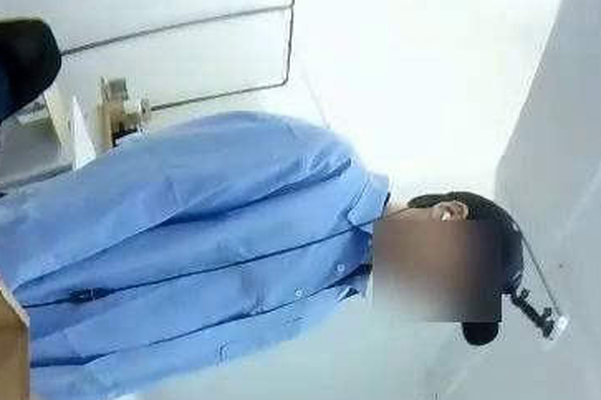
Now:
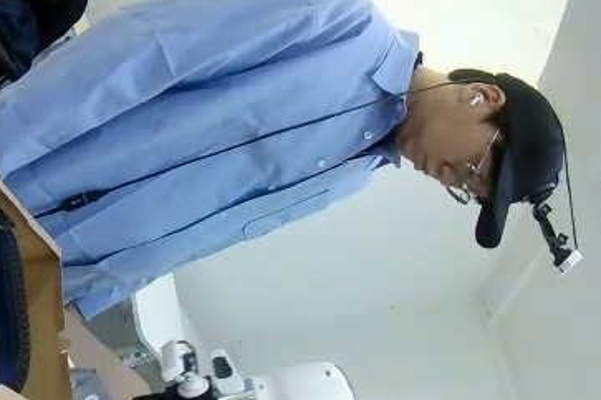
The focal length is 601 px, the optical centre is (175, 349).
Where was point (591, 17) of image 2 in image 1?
[551, 104]
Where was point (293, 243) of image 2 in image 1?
hidden
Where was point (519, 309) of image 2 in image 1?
[465, 391]
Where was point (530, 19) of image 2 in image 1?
[490, 105]
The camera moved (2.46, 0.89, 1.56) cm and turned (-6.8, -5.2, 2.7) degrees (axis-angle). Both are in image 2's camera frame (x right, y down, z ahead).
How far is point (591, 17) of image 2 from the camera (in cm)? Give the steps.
In image 1: (551, 104)
Lens distortion: too large to triangulate
Depth by eye ~ 214.5 cm
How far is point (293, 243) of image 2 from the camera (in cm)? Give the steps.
In image 1: hidden, so can't triangulate
Depth by eye ~ 355.4 cm
